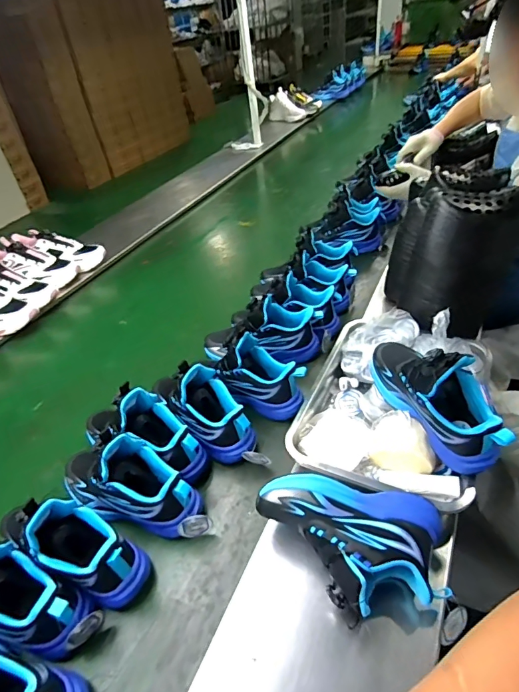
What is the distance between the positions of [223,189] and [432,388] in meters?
1.523

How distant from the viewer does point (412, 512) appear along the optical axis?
1.610ft

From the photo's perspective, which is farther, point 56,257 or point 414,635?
point 56,257

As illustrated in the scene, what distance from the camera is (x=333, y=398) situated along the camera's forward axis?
2.398 ft

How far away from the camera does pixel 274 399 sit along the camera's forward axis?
0.724m

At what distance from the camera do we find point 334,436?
25.42 inches

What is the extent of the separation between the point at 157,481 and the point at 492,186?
2.738 ft

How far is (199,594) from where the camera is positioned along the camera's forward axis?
20.91 inches

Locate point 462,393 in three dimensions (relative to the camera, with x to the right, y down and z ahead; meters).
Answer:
(0.281, 0.066, 0.562)

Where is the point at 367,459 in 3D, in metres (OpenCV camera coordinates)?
(0.163, 0.171, 0.610)

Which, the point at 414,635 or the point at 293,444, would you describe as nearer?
the point at 414,635

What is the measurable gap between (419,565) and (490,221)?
566mm

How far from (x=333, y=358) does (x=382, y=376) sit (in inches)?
5.36

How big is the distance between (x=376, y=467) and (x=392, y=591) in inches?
6.43

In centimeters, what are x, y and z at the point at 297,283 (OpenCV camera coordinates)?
(8.7, -13.8, 92.3)

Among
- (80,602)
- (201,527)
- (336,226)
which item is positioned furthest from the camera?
(336,226)

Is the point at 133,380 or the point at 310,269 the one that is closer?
the point at 133,380

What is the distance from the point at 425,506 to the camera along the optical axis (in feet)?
1.629

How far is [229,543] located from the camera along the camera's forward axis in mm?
578

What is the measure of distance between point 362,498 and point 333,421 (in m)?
0.179

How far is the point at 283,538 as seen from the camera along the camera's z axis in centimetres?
55.9

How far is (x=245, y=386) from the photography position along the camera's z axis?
726 millimetres

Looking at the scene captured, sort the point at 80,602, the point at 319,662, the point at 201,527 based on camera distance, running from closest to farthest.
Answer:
the point at 319,662
the point at 80,602
the point at 201,527
